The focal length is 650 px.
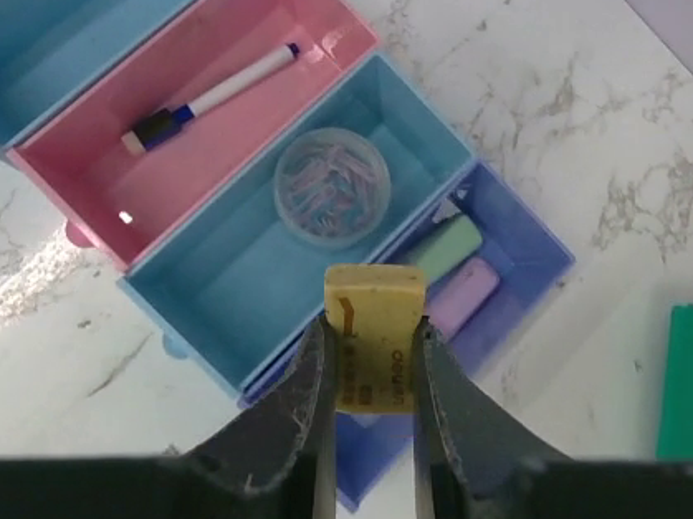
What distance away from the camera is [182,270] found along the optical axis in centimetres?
36.6

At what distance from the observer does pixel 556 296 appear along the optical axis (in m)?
0.397

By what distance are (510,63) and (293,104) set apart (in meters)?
0.141

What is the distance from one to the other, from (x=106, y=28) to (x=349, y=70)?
0.508 feet

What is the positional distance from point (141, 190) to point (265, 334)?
106mm

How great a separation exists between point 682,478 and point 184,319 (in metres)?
0.323

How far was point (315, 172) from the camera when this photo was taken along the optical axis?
342mm

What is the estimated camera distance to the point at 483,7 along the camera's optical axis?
1.331 ft

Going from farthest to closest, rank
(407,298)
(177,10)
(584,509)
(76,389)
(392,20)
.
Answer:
(392,20)
(76,389)
(177,10)
(407,298)
(584,509)

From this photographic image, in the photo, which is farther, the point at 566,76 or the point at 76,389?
the point at 566,76

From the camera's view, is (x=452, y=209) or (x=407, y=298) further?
(x=452, y=209)

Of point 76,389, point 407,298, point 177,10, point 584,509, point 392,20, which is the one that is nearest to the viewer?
point 584,509

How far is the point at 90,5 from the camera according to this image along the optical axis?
37.3 cm

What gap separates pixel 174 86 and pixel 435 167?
15.4 cm

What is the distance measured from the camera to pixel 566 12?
1.352ft

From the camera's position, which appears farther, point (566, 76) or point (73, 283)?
point (566, 76)

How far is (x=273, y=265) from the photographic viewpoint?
1.224ft

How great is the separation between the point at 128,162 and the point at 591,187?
28.1 centimetres

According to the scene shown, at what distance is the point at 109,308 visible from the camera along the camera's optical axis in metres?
0.365

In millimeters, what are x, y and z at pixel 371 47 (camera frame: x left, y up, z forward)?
(-13, 109, 329)

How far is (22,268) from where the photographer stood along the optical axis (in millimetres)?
362

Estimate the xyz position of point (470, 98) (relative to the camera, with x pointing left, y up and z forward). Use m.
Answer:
(-0.078, 0.101, 0.400)

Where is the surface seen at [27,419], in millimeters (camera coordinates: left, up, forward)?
(170, -85, 356)
